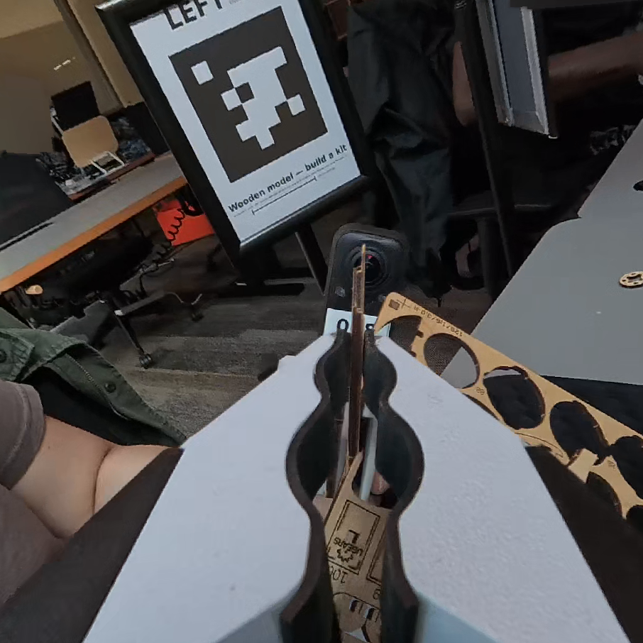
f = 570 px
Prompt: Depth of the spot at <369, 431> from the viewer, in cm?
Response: ~14.4 centimeters

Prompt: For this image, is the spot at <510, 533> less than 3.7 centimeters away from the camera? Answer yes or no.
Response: No

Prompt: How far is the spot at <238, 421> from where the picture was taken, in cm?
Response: ~10.1 centimeters

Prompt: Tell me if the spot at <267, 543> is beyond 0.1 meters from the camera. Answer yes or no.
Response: No

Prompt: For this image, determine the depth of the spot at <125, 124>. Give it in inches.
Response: ~169.7 inches

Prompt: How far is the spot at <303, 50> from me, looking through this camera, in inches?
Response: ~30.0 inches

